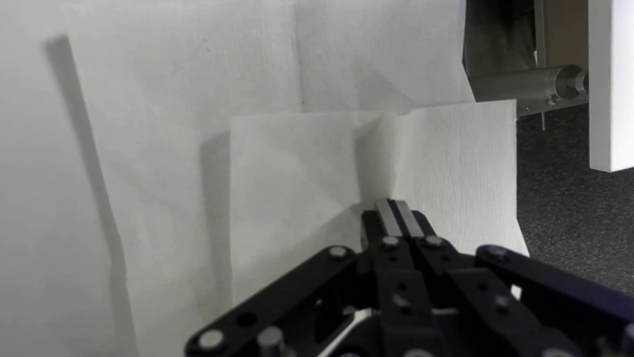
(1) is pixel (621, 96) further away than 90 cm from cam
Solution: No
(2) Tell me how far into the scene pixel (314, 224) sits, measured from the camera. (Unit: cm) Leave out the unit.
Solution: 16.9
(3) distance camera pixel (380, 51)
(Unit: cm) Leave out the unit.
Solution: 15.6
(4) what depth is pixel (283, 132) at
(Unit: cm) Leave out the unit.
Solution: 15.8
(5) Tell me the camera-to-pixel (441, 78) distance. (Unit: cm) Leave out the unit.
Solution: 16.3
